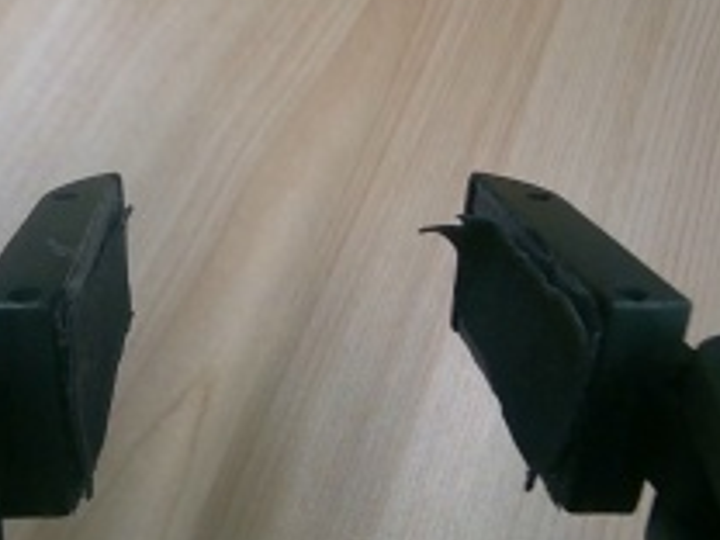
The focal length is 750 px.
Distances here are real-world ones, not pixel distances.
Please determine how far apart pixel (192, 133) and pixel (316, 230) are. Tell me briefly. Answer: 3.7 centimetres or so.
Compute the depth of pixel (126, 167) in camera coordinates. Answer in a sentence. Answer: Pixel (126, 167) sits about 16.3 centimetres away.
How far is pixel (379, 171) from where the picture was taken? Tell me briefly. Answer: Roughly 17.7 centimetres from the viewpoint.
Need to know if pixel (60, 36) is further from the camera than pixel (67, 289). Answer: Yep.
Say which is more distant from the camera: pixel (316, 230) or pixel (624, 372). Answer in a sentence. Answer: My answer is pixel (316, 230).
How much distance separates the camera from pixel (192, 133)? Answer in a sentence. Answer: The camera is 17.0 centimetres from pixel (192, 133).
